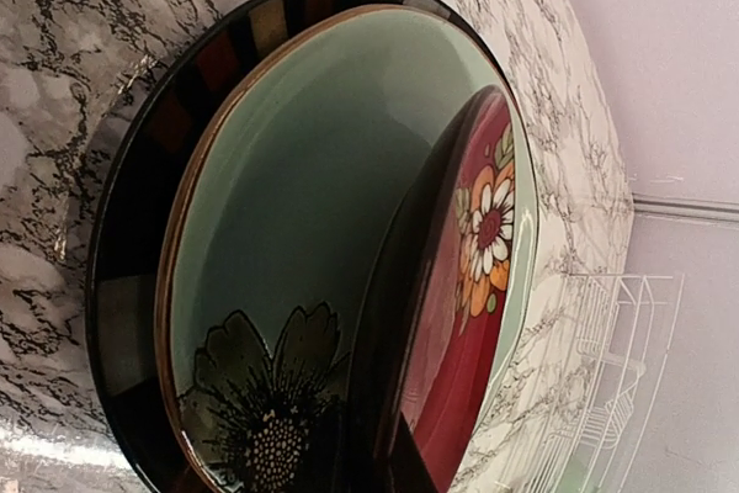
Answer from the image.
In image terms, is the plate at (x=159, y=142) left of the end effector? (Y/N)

Y

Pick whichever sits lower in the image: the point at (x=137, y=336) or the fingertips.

The fingertips.

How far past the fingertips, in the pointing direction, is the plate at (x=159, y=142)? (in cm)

Approx. 1.7 cm.

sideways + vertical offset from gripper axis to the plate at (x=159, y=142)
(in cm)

4.4 cm to the left; 6.5 cm up.

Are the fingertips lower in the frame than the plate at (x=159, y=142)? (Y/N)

Y.

